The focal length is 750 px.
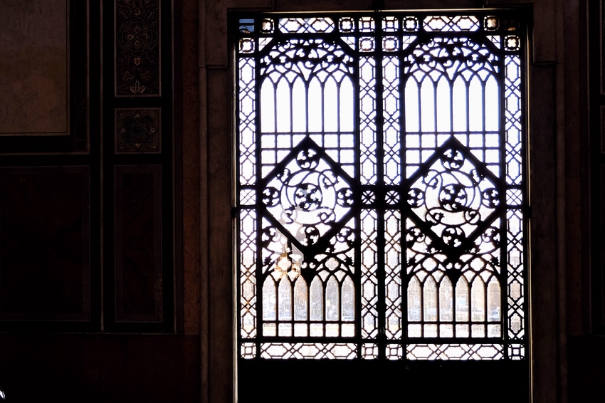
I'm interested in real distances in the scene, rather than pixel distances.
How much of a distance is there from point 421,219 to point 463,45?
139 centimetres

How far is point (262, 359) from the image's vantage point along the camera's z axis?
5734 millimetres

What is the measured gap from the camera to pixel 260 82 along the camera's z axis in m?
6.01

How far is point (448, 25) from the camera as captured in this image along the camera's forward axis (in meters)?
6.15

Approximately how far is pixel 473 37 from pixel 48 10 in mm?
3301

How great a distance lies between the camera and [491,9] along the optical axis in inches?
240

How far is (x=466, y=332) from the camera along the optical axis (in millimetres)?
5872

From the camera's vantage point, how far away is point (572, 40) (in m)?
6.03

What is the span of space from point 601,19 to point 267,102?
256cm

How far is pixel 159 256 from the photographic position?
5.66 meters

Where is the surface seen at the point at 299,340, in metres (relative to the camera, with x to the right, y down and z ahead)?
(-0.03, 1.08, 5.78)

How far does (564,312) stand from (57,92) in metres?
4.17

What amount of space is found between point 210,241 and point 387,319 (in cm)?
149

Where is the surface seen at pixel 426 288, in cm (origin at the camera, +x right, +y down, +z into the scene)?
(94, 68, 589)

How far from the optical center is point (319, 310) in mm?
5828

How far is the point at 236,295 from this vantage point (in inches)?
226

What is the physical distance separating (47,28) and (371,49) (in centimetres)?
253

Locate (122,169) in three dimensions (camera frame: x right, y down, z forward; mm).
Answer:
(-1381, -251, 5703)
